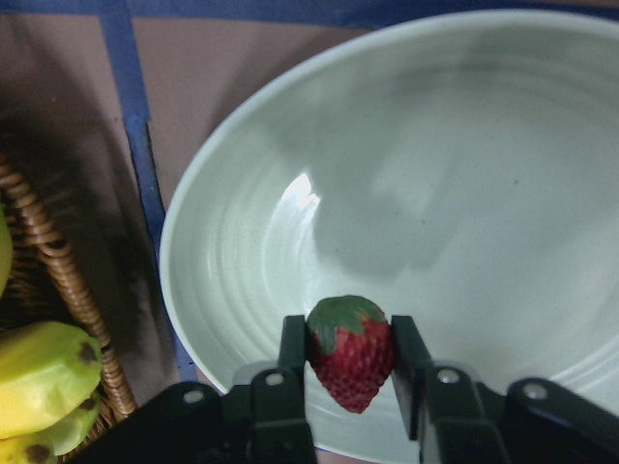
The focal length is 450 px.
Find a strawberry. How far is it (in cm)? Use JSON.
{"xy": [351, 353], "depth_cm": 13.5}
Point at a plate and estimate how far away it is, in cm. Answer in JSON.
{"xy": [427, 171], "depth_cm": 14.2}
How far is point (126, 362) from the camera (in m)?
0.231
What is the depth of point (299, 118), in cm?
12.2
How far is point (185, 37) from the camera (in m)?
0.132
